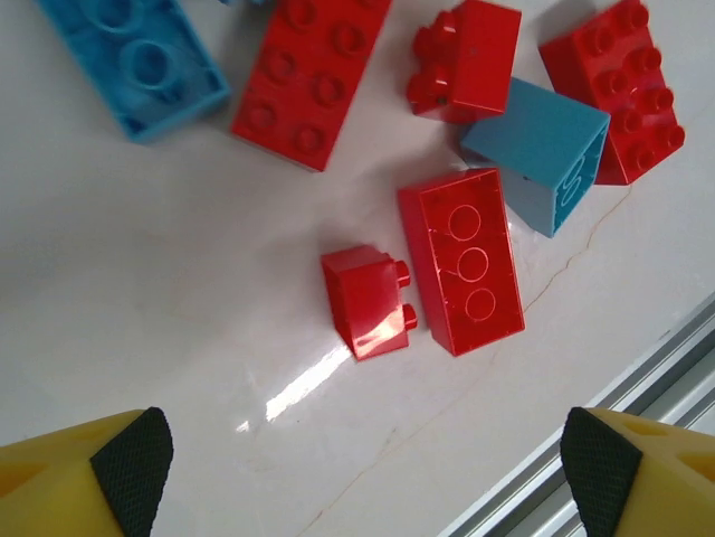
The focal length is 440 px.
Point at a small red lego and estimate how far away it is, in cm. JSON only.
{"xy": [369, 317], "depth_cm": 14.3}
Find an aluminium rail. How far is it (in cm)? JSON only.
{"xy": [668, 384], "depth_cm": 23.1}
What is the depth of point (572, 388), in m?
0.213
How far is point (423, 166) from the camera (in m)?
0.170
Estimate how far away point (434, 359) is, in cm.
18.9
